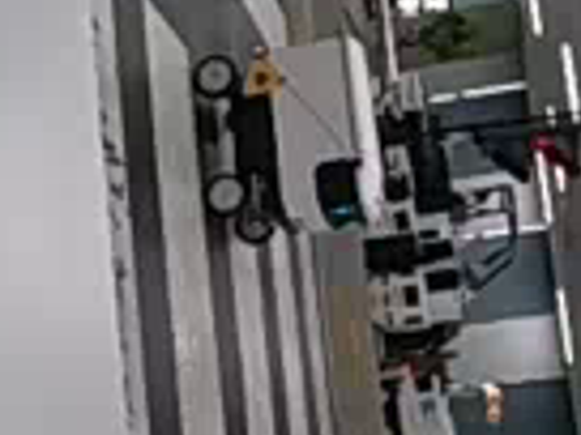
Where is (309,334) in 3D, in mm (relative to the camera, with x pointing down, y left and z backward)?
(768, -120, -5983)

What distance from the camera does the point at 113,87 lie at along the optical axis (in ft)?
9.77

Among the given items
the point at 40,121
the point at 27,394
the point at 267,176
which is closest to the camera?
the point at 27,394

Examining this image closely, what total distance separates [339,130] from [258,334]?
117.2 cm

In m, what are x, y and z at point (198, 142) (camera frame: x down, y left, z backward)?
(-0.305, 0.387, -3.936)

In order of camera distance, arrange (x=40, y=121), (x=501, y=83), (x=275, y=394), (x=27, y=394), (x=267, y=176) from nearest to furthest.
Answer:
(x=27, y=394) < (x=40, y=121) < (x=267, y=176) < (x=275, y=394) < (x=501, y=83)

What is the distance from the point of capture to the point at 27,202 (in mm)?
518

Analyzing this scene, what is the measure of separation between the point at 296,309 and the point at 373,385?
8.201 feet

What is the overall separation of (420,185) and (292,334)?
499.3cm

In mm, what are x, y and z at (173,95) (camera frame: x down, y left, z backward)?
(-461, 455, -3637)

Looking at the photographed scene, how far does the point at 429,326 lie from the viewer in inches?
386.44

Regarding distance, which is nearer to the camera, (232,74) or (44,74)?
(44,74)

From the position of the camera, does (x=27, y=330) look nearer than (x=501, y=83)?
Yes

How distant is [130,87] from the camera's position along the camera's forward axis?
3141 millimetres

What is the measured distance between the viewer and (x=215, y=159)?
4165 millimetres

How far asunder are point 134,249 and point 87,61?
2334 millimetres

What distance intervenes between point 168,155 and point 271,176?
590 millimetres

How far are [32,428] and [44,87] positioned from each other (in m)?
0.21

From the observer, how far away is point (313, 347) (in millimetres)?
6033

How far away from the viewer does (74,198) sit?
586mm

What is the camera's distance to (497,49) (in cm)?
1080.4

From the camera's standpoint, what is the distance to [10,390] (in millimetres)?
461

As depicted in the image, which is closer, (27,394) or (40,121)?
(27,394)
